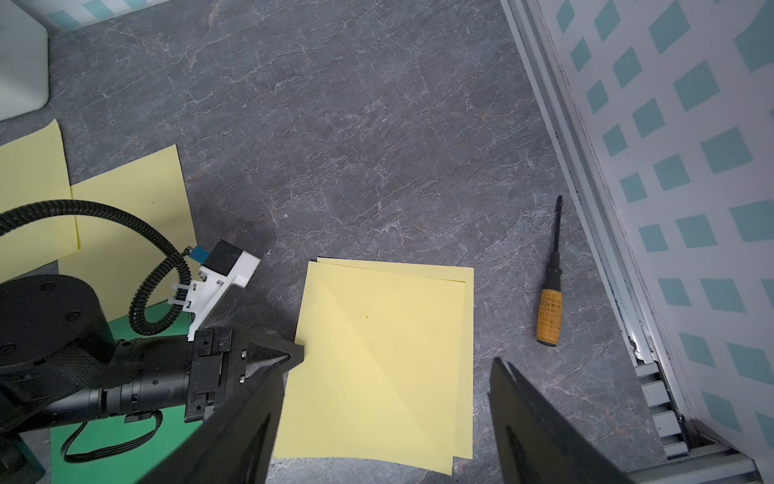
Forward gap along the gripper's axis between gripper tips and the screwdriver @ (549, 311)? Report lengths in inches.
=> 6.6 inches
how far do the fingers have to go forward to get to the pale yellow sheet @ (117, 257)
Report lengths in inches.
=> 9.5 inches
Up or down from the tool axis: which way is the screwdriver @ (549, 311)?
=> down
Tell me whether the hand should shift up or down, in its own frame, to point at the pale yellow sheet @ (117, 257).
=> down
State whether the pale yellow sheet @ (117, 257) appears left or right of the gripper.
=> left
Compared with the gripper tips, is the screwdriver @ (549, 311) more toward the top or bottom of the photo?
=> top
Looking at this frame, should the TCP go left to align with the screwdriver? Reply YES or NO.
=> NO
